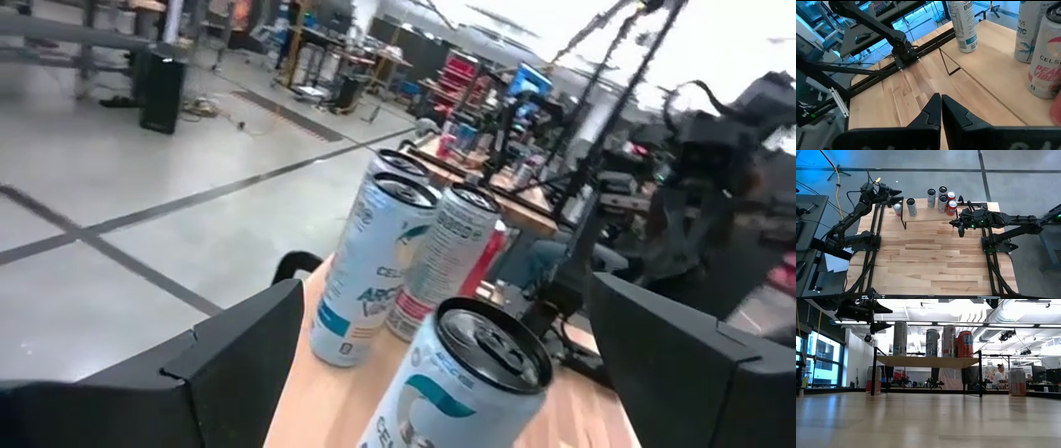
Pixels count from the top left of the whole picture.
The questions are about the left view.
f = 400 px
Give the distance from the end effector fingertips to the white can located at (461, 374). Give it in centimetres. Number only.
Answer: 5.4
